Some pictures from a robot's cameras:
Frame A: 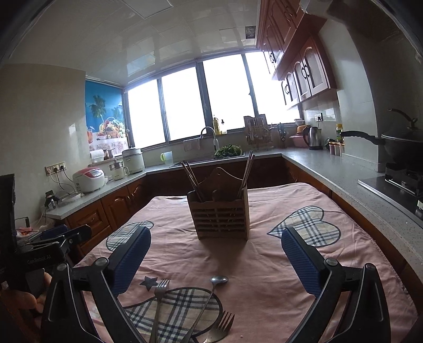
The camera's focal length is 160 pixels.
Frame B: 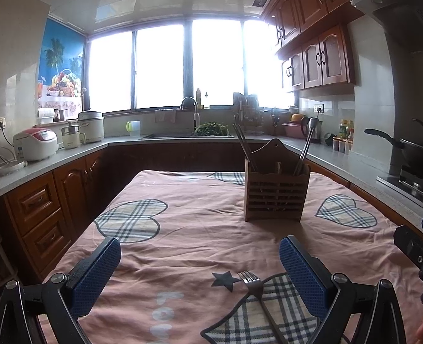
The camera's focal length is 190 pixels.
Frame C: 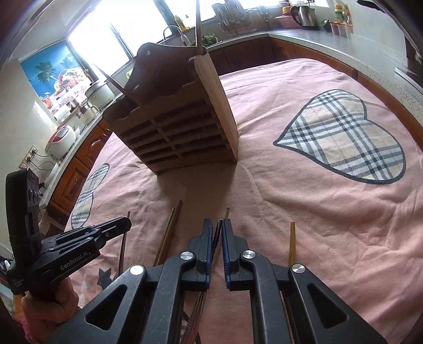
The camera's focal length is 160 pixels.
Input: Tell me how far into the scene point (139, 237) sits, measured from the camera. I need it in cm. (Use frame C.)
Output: Close to 19.7cm.
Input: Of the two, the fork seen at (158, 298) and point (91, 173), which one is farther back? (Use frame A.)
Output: I'd go with point (91, 173).
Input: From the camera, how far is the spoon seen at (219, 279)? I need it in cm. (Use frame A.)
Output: Looks like 28.0cm.
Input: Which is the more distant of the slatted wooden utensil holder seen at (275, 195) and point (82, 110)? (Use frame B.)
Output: Point (82, 110) is deeper.
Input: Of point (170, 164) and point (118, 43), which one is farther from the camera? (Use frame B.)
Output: Farther: point (118, 43)
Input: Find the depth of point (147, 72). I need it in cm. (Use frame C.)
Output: 17.0cm, roughly.
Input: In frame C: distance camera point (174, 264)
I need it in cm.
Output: 7.0cm.
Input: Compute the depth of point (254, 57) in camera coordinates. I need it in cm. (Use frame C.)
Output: 91.6cm.
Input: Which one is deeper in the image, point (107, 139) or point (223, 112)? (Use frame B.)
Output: Point (223, 112) is the farther one.
